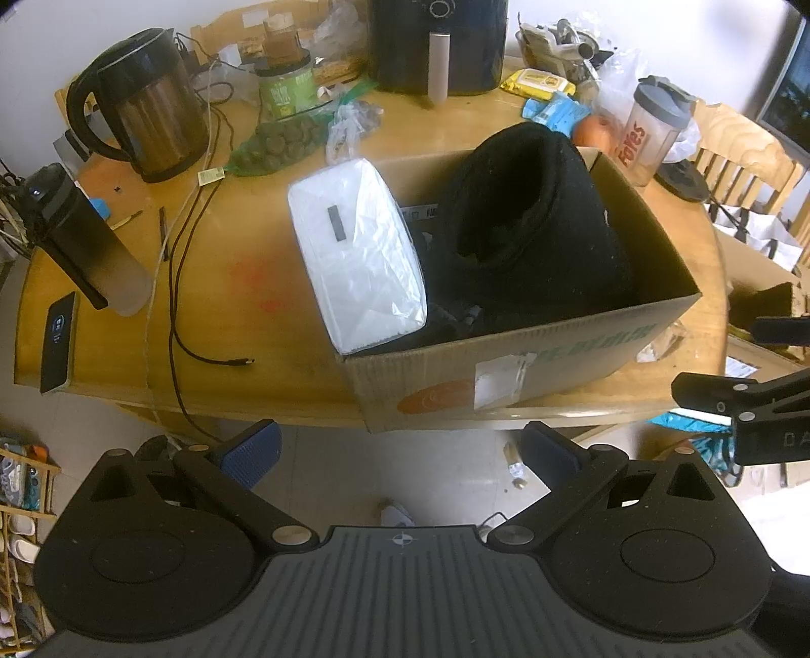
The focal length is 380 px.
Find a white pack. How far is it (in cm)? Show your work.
Position in the image: (355, 252)
Opposite edges: (328, 166), (388, 341)
Size in the image = √((388 - 328)² + (341 - 166)²) = 185 px
True size ≈ 9.2 cm
Depth = focal length × true size / size in the image = 380 × 9.2 / 185 = 18.9 cm
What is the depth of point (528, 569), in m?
0.050
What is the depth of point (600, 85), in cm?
50.8
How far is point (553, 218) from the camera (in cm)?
19.3
